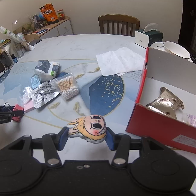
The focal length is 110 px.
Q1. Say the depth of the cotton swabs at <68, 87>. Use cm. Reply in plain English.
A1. The cotton swabs at <68, 87> is at a depth of 31.4 cm.

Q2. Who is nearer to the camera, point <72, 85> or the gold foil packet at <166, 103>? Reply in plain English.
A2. In this photo, of point <72, 85> and the gold foil packet at <166, 103>, the one closer to the camera is the gold foil packet at <166, 103>.

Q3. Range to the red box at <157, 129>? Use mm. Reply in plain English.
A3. In this image, the depth of the red box at <157, 129> is roughly 177 mm.

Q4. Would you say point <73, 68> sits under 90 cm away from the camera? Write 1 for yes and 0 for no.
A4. 1

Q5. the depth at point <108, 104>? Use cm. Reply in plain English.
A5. In this image, the depth of point <108, 104> is roughly 29.4 cm.

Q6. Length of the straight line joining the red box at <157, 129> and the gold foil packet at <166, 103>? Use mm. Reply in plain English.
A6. The red box at <157, 129> and the gold foil packet at <166, 103> sit about 101 mm from each other.

